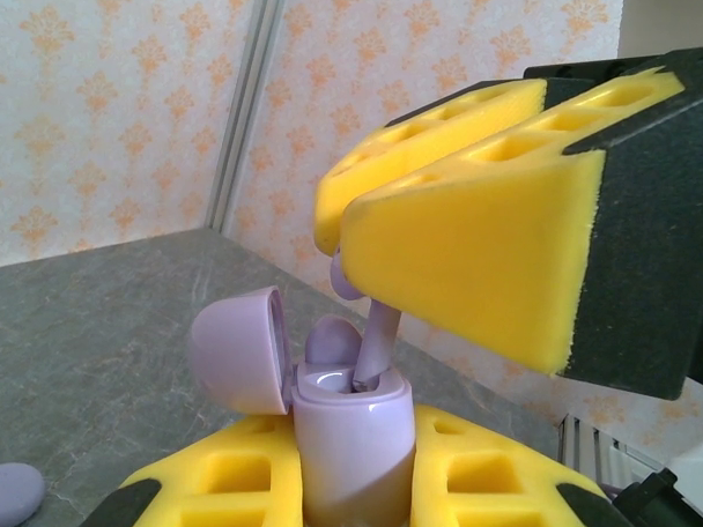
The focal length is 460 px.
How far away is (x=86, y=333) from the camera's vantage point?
0.512 metres

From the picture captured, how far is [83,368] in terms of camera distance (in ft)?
1.528

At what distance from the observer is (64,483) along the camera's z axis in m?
0.356

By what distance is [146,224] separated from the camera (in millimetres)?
785

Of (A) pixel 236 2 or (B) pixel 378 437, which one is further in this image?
(A) pixel 236 2

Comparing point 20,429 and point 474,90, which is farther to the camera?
point 20,429

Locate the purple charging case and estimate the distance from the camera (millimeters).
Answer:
(347, 442), 72 millimeters

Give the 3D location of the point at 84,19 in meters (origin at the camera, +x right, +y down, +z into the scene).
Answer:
(-0.326, -0.300, 0.551)

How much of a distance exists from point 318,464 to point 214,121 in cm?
83.3

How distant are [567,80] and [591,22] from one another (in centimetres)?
62.2

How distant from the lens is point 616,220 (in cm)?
6.4

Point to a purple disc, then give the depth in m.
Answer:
[9,497], 0.318 m

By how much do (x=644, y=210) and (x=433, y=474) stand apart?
1.97 inches

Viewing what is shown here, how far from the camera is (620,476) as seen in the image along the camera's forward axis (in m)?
0.603

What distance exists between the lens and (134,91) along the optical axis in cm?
65.3

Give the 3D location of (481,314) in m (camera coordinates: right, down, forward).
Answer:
(0.020, 0.008, 0.070)

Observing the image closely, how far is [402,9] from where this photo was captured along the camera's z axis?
2.278 ft

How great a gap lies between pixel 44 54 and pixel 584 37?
0.680 metres
